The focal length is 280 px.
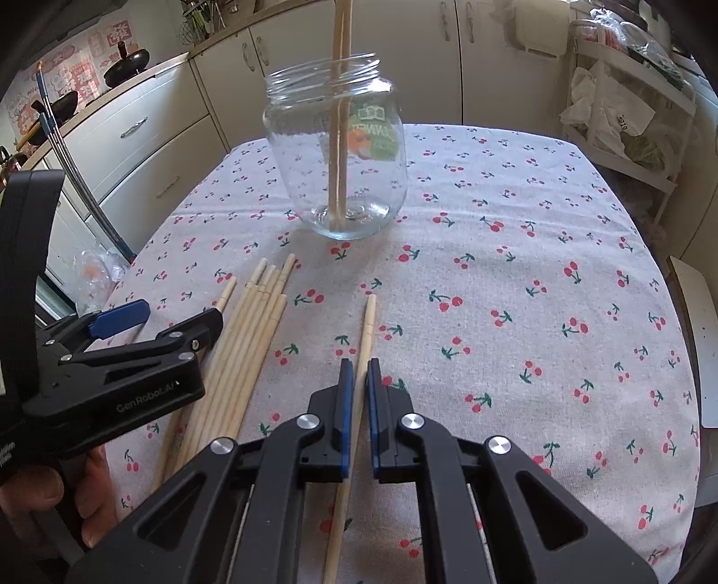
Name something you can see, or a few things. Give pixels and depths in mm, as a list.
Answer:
- single chopstick [368,327]: 146 mm

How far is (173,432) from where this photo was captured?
0.121 metres

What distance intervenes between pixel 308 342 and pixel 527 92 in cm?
93.8

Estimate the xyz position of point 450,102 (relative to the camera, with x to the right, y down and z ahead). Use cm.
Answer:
(29.0, -64.6, 69.5)

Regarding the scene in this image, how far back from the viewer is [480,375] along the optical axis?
120 mm

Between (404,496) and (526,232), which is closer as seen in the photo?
(404,496)

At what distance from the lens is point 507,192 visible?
197mm

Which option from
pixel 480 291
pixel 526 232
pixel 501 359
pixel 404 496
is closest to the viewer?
pixel 404 496

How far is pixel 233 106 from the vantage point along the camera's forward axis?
3.061 feet

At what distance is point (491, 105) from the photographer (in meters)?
0.642

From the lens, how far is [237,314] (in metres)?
0.166

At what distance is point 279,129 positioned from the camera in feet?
0.419

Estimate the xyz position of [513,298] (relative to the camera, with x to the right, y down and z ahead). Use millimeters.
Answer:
(87, -1, 141)

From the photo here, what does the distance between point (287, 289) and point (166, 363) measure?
95 millimetres

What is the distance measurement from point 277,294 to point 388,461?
129 millimetres

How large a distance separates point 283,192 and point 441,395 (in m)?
0.229

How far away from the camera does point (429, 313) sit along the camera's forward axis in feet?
0.480

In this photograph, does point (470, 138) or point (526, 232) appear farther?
point (470, 138)
